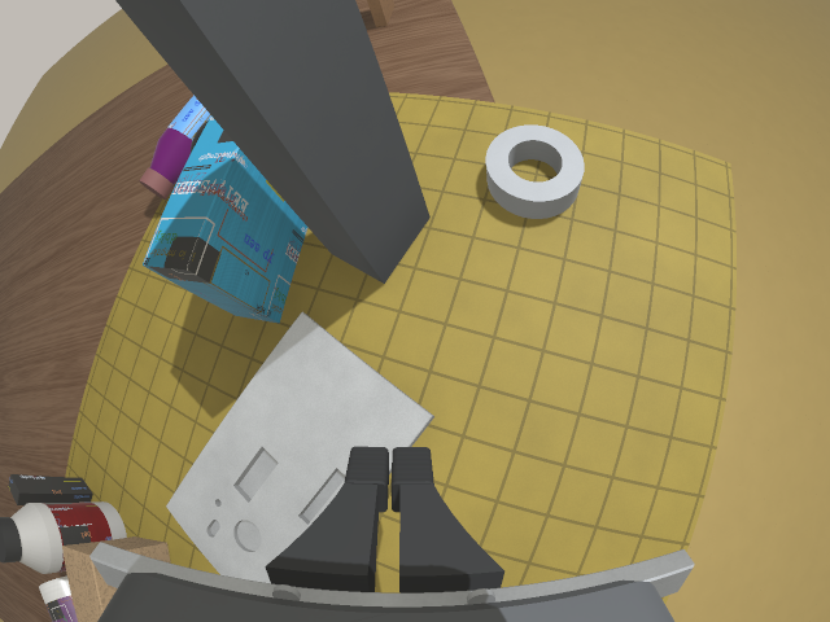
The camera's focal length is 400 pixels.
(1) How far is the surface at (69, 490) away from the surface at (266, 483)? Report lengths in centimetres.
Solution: 19.2
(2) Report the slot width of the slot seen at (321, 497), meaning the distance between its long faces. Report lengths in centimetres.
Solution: 0.7
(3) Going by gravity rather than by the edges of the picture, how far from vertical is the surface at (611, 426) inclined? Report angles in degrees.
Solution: 90
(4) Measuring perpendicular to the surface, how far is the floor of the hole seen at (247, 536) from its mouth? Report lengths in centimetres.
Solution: 0.4
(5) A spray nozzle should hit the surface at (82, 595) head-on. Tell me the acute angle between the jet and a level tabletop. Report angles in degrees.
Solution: 90
